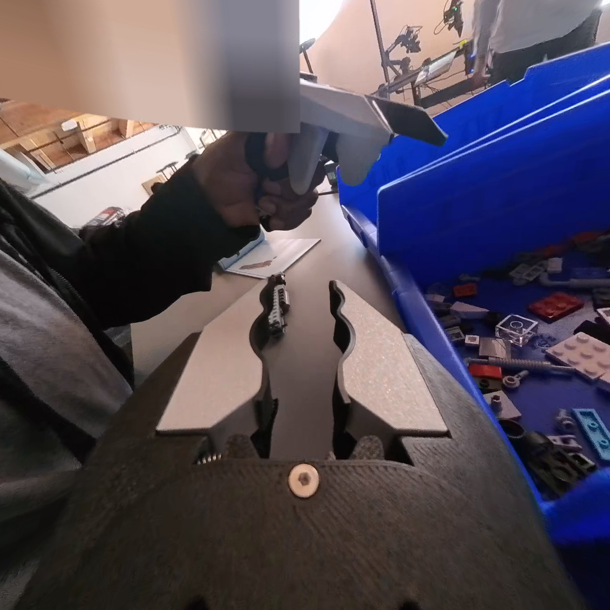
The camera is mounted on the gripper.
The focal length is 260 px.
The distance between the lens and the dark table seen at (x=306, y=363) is 24 cm.
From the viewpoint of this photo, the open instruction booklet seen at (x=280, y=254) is 50 cm away.
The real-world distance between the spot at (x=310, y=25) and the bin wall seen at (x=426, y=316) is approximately 541 cm.
